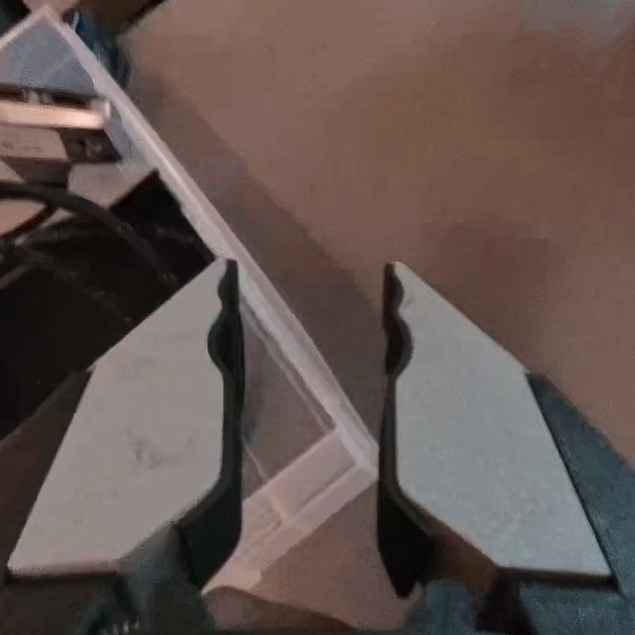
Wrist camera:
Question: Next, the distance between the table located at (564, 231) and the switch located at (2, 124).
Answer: About 26.2 cm

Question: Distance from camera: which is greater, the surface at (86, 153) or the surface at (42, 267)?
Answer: The surface at (86, 153)

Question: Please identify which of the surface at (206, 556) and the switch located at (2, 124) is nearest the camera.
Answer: The surface at (206, 556)

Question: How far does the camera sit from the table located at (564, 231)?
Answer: About 23.7 cm

